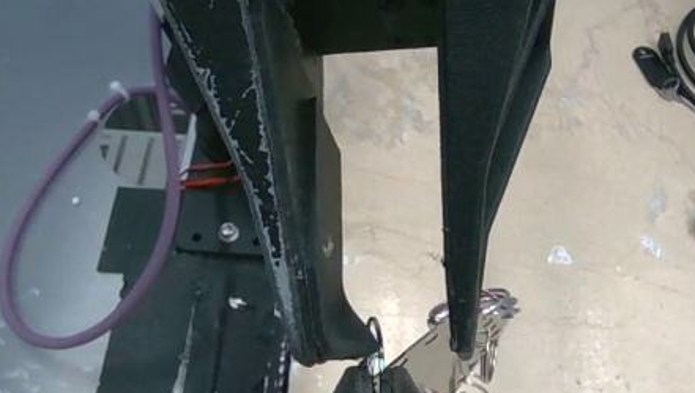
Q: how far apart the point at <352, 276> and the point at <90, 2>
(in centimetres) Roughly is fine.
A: 32 cm
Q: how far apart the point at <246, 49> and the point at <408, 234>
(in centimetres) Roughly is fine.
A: 37 cm
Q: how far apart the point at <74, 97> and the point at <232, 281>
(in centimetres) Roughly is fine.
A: 20 cm
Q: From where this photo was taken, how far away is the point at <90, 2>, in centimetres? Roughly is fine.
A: 58 cm
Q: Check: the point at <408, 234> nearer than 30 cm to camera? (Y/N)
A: N
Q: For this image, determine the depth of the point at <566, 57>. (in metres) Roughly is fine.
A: 0.58 m
